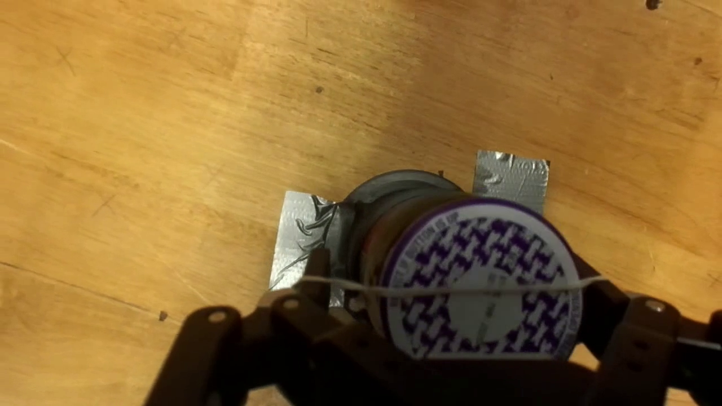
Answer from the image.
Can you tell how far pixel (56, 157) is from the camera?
9.6 inches
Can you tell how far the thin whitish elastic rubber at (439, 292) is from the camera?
5.2 inches
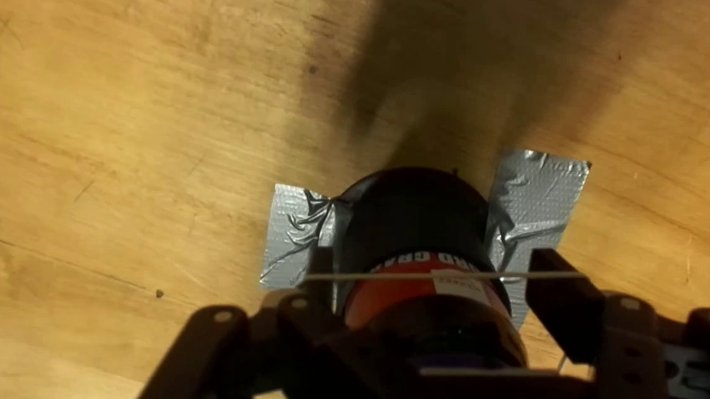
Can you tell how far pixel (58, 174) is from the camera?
9.9 inches
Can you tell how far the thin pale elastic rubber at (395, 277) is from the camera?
7.0 inches
